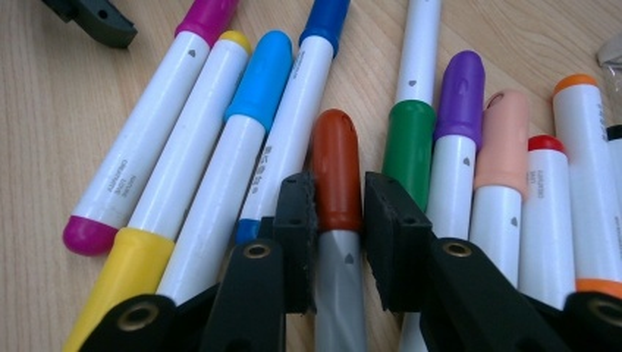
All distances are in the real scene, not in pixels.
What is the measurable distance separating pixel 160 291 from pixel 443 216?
0.289ft

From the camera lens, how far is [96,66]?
136 mm

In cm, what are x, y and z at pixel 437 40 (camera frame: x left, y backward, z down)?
(-5.6, -14.0, -6.0)

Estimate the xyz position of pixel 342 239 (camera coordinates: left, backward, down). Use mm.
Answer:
(-8, -82, 16)

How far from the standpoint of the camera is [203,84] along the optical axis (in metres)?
0.12

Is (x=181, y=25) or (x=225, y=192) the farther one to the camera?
(x=181, y=25)

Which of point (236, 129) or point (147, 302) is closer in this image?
point (147, 302)

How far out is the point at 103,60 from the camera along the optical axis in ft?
0.45

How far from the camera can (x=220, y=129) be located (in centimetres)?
11.6

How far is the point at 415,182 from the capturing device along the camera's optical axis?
106mm

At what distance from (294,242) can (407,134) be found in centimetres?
6.7

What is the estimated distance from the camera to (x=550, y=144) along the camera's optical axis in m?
0.12

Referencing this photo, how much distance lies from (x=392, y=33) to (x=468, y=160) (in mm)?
80

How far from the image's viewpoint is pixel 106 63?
137 mm

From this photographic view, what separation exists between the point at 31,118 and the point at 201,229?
90 millimetres

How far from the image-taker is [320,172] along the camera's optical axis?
0.09m

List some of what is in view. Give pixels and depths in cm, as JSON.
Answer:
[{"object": "red-brown marker", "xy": [336, 172], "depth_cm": 9.0}]
